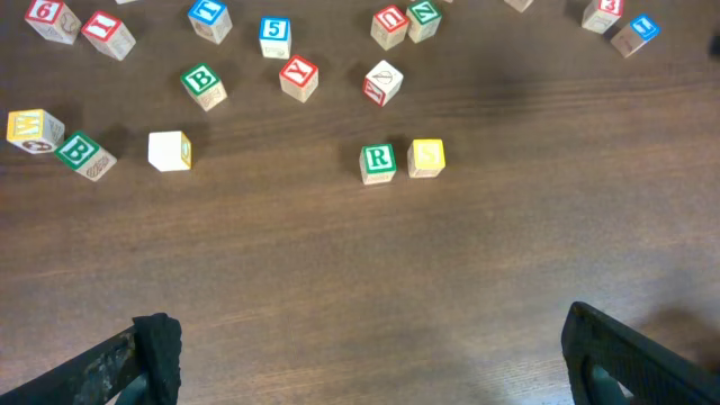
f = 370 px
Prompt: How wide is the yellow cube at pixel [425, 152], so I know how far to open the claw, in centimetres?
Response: 3.6 cm

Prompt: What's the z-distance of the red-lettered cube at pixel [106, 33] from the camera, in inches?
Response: 14.5 in

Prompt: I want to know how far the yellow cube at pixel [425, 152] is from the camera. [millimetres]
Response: 367 mm

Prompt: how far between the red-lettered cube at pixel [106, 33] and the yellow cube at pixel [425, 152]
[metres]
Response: 0.348 m

